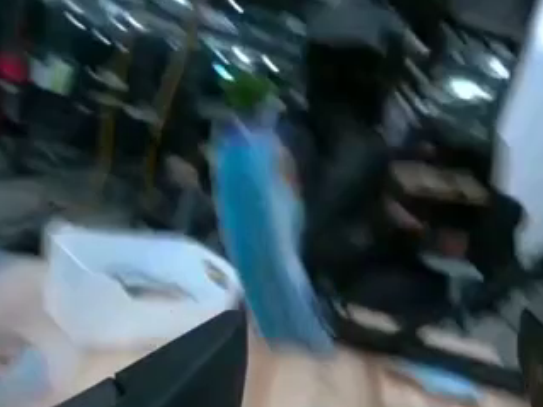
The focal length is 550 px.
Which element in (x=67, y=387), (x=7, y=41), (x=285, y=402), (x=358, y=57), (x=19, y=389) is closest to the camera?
(x=358, y=57)

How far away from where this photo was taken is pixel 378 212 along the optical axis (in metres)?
0.305

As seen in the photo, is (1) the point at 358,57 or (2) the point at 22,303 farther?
(2) the point at 22,303

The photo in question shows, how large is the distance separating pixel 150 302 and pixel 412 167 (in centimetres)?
36.5

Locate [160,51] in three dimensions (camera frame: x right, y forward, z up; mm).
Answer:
(-762, 4075, 1058)

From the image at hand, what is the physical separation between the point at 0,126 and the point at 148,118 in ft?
4.124

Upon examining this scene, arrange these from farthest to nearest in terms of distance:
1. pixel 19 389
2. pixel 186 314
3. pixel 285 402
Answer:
pixel 186 314, pixel 285 402, pixel 19 389

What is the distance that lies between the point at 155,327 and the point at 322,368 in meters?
0.207

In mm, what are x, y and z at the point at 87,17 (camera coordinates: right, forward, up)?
(-1287, 4178, 1308)

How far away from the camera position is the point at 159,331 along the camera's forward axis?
60.2cm

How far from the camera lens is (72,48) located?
13.999ft

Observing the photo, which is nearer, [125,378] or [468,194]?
[125,378]

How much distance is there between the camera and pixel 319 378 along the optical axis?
2.071 feet

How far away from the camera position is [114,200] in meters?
4.292

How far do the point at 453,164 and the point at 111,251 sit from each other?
496mm

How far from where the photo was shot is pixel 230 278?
69.9 cm

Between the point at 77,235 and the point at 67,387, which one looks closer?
the point at 67,387

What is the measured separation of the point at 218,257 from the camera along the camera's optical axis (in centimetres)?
73.8

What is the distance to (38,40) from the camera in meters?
4.318

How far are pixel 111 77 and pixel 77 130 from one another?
508mm

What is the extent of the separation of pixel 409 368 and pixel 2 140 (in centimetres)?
453.6

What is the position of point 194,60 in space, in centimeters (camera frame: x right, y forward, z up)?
(-51.9, 401.1, 99.0)

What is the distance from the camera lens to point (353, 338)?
749 millimetres
